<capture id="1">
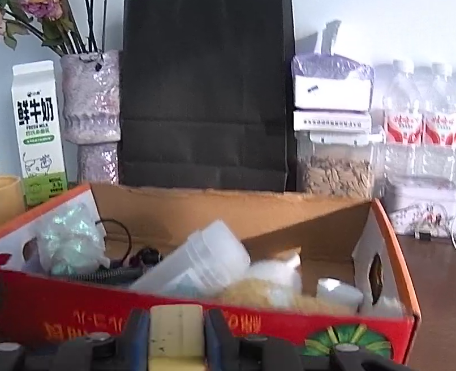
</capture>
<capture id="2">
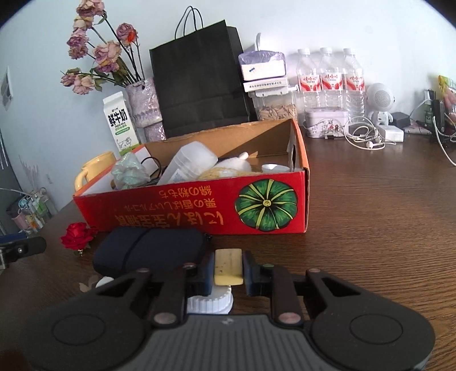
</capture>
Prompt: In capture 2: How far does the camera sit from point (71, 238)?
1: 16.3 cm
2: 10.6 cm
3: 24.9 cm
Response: 3

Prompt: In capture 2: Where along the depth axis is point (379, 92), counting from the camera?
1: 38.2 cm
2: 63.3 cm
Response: 1

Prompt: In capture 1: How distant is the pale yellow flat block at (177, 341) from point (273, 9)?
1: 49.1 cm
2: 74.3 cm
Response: 1

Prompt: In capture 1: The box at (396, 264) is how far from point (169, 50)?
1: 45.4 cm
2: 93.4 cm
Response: 1

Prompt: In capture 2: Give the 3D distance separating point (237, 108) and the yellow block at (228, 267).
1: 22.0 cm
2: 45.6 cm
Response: 2

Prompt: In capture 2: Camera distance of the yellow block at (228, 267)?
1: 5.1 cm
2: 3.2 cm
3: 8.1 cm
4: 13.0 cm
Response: 4

